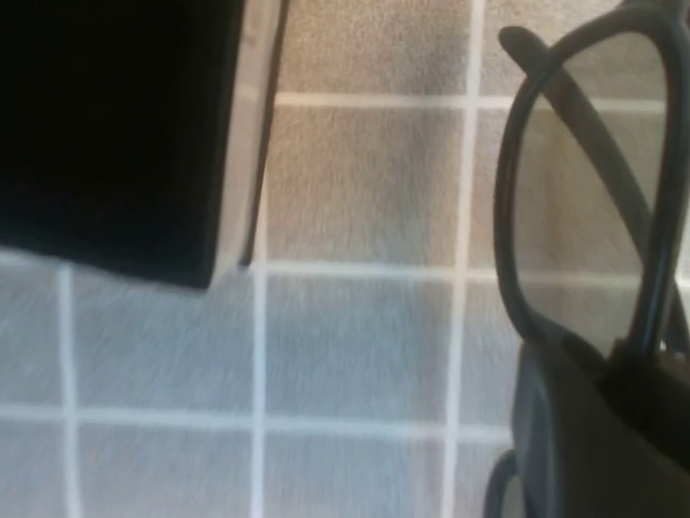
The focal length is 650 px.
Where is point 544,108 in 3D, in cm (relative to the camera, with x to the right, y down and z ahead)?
(4.7, -3.8, 15.3)

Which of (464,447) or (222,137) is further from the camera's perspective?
(464,447)

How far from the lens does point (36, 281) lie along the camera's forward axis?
0.553 ft

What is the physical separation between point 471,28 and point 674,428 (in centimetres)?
9.7

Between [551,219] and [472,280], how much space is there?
2.3 cm

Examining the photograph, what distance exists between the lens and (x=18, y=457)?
17.7cm

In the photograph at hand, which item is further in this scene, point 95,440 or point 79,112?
point 95,440

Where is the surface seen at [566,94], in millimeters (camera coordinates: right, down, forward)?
(52, -41, 152)

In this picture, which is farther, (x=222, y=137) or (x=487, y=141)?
(x=487, y=141)

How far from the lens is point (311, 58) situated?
155 mm

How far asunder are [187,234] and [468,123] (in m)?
0.072

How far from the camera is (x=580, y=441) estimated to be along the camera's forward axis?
0.268 feet

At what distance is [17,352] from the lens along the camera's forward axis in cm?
17.2

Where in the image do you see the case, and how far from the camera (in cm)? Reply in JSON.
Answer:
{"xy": [120, 128], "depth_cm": 12.3}

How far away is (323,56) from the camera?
155 millimetres

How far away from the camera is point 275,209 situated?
0.161 meters

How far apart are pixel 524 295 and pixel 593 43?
0.196 ft

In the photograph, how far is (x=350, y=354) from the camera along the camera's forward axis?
16.6 centimetres

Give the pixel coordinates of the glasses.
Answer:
[561,182]
